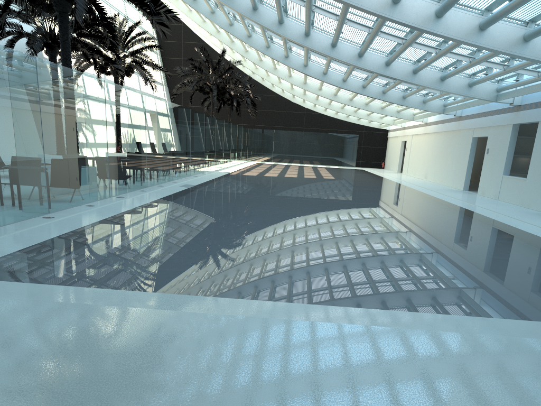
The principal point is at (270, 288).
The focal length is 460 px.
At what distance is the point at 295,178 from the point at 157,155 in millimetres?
8892

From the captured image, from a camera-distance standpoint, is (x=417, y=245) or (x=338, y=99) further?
(x=338, y=99)

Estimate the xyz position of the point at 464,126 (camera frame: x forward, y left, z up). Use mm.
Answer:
(20771, -8755, 7332)

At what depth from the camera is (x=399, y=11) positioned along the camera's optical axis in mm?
9689

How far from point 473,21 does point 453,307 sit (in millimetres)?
7936

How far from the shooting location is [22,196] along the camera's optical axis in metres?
7.71

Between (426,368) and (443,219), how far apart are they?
884 cm

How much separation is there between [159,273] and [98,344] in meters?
2.09

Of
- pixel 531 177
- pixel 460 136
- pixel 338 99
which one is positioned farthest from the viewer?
pixel 338 99

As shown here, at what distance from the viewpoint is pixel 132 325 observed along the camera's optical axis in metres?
3.74

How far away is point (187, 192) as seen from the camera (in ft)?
45.0

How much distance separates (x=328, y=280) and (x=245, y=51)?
2527cm

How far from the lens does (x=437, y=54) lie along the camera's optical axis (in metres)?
12.6

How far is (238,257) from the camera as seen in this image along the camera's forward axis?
6.36 metres

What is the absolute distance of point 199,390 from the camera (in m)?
2.83

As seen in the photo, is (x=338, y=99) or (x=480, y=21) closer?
(x=480, y=21)

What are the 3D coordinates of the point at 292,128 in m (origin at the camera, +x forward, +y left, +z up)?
(39.71, -1.89, 13.83)

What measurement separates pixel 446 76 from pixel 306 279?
12.7 m

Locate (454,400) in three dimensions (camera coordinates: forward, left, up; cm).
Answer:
(289, -115, -70)

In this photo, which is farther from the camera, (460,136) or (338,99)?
(338,99)

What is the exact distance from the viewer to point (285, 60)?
2114 cm

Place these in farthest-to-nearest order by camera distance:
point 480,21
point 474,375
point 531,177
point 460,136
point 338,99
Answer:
1. point 338,99
2. point 460,136
3. point 531,177
4. point 480,21
5. point 474,375

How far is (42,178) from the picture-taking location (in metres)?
8.23
